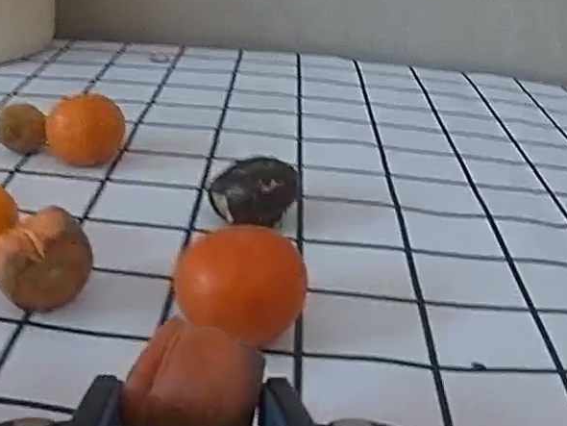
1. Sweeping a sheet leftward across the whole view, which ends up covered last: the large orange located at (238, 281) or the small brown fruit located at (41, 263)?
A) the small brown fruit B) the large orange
A)
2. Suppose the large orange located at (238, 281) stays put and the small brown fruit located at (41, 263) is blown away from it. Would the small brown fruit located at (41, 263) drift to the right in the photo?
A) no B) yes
A)
